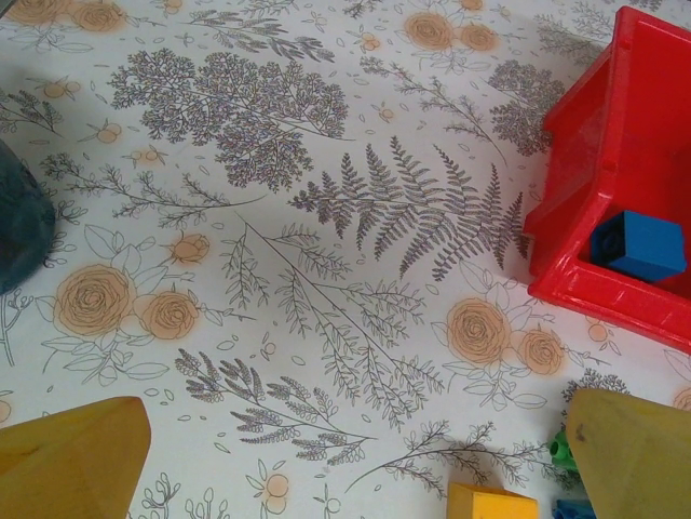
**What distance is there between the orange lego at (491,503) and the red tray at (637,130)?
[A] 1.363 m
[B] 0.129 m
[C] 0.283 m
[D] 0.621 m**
[C]

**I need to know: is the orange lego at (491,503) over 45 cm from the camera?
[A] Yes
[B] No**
[B]

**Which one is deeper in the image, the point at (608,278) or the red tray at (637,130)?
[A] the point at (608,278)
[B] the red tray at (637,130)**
[B]

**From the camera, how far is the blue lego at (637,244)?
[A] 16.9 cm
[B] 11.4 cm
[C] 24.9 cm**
[C]

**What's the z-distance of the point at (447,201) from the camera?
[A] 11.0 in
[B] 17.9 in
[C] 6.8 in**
[A]

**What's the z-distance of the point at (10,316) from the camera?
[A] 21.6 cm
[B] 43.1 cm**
[A]

